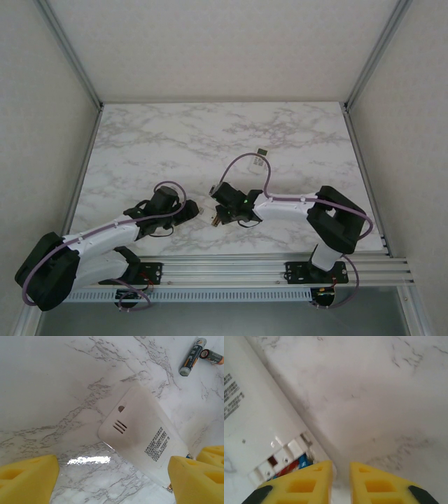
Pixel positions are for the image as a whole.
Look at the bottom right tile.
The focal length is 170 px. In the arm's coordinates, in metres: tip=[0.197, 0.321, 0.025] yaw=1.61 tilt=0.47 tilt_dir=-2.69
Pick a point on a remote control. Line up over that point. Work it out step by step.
Remote control: at (243, 399)
Where the gripper would land: (345, 460)
Offset right in the image ≈ -0.061 m
Offset up in the image ≈ 0.039 m
Image right, in the arm's axes = (cos(yaw), sin(yaw)) = (cos(1.61), sin(1.61)) = (-0.039, 0.999)
Image up, in the arm's axes = (-sin(yaw), cos(yaw)) = (-0.999, -0.039)
Move = offset right * image right + offset up * image up = -0.061 * (-0.039, 0.999) + 0.039 * (-0.999, -0.039) = (-0.037, -0.062) m
Target = tip + move = (0.197, 0.321) + (-0.037, -0.062) = (0.160, 0.259) m
Distance to move = sqrt((-0.037)^2 + (-0.062)^2) = 0.072 m
Already lined up (within 0.02 m)? 0.072 >= 0.02, so no
